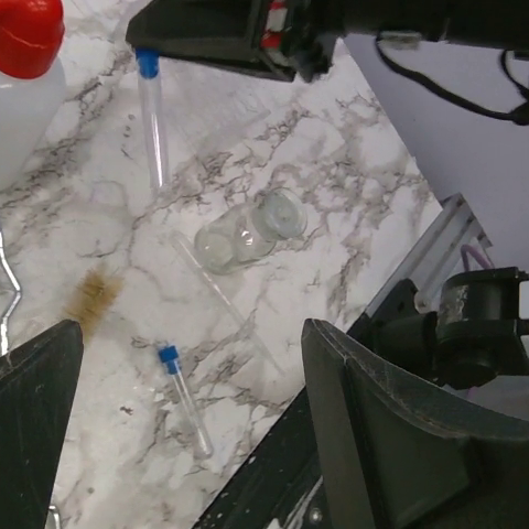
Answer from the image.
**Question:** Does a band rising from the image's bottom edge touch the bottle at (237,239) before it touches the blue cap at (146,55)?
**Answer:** yes

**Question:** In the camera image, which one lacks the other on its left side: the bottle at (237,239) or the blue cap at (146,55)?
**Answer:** the blue cap

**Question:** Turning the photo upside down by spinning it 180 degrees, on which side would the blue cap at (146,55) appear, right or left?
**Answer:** right

